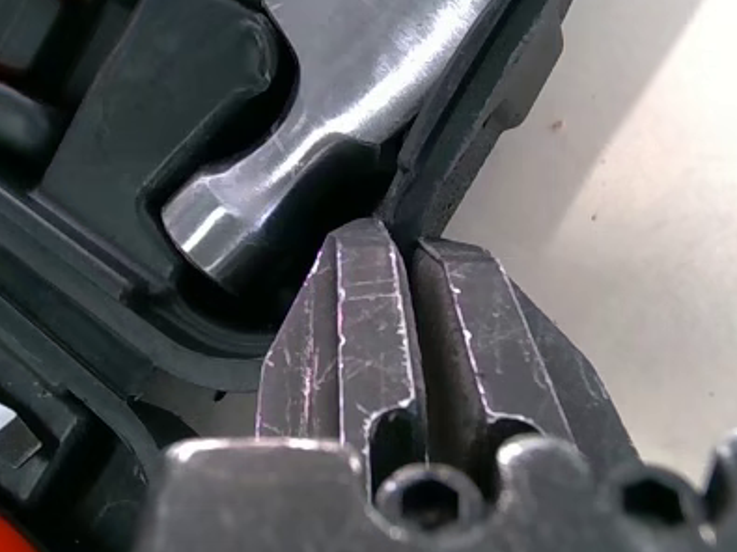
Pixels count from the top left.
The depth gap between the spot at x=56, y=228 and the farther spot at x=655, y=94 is 2.7 cm.
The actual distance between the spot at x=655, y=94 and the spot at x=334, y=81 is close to 6.1 cm.
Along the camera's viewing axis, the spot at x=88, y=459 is 13.9 cm out.
